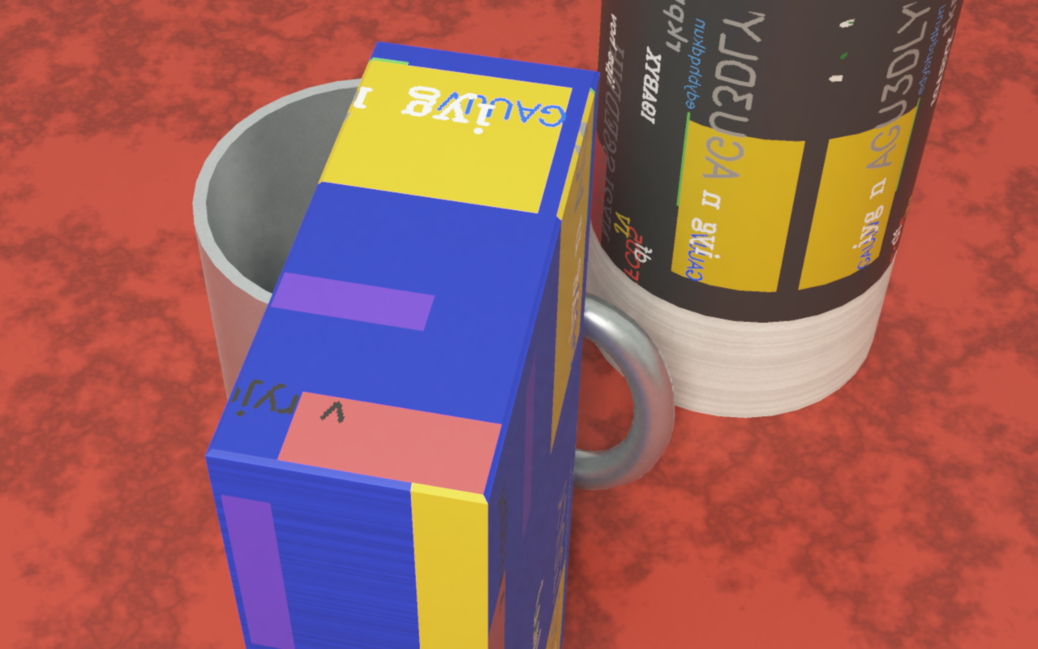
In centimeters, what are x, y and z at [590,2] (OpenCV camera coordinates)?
(2.6, -11.7, 58.7)

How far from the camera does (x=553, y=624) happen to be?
36.5cm

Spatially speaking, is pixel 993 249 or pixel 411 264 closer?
pixel 411 264

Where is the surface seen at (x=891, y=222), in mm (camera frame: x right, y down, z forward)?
(97, -27, 422)

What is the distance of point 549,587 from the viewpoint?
13.25 inches

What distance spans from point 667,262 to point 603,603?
9.0 centimetres

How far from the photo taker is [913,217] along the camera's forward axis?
51.3 centimetres

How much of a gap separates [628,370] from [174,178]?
0.210 metres

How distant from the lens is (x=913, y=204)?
1.697 ft

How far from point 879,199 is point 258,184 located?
0.511 ft

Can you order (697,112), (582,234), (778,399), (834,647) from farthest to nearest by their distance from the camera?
(778,399), (834,647), (697,112), (582,234)

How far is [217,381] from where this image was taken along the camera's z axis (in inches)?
18.26

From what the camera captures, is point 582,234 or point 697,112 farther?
point 697,112

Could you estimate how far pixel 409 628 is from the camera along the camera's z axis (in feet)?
0.784

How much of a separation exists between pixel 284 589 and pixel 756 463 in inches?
9.12

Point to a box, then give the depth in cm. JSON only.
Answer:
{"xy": [420, 370], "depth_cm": 22.6}

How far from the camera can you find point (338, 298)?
0.772 ft

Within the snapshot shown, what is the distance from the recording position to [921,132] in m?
0.404
